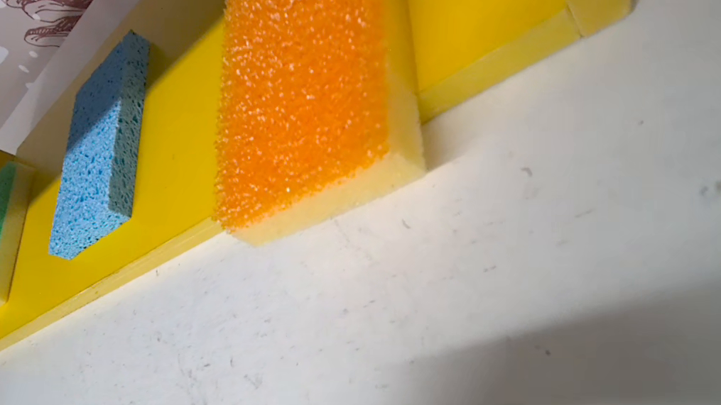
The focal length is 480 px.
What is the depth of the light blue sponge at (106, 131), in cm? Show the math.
True size ≈ 12.3 cm
Endpoints: (87, 248), (122, 39)
Size in the image = sqrt((122 - 87)^2 + (248 - 39)^2) = 212 px
Distance = focal length * true size / size in the image = 480 * 12.3 / 212 = 27.8 cm
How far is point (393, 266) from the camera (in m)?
0.149
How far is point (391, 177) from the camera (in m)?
0.135
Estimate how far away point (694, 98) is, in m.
0.104
